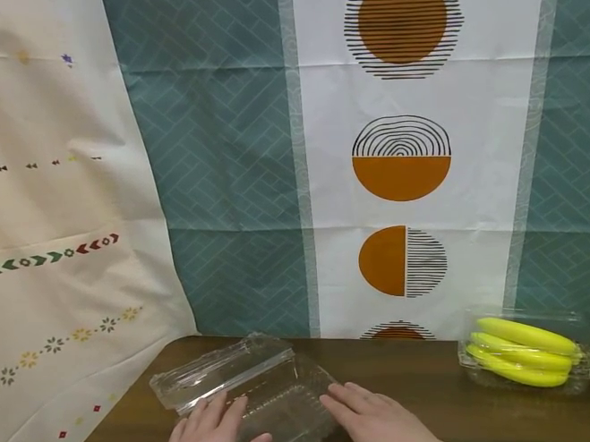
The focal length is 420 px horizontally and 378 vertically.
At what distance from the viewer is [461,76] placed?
23.32 inches

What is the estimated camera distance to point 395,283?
28.23 inches

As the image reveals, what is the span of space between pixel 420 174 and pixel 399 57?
0.603ft

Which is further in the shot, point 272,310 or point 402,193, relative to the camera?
point 272,310

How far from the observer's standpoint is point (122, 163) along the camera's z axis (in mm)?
715

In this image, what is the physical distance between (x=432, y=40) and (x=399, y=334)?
53.3cm

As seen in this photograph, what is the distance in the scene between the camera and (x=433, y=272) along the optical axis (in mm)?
692

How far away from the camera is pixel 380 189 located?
675mm

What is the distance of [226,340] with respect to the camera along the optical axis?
2.784 feet

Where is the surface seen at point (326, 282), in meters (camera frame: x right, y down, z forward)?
(0.057, 0.123, 0.752)

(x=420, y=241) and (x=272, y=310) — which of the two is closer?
(x=420, y=241)

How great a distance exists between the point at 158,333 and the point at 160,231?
22.4 centimetres

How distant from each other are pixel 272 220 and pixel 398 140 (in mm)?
249

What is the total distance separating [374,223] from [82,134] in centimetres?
45.4

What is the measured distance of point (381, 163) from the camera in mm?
661

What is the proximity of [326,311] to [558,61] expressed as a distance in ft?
1.861

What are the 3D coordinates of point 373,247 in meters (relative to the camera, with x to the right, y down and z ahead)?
(0.135, 0.050, 0.712)

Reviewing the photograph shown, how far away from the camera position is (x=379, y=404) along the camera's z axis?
0.491m

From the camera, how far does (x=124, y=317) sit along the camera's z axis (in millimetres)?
774

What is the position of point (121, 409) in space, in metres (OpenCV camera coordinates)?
(-0.274, 0.336, 0.699)

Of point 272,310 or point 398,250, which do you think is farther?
point 272,310
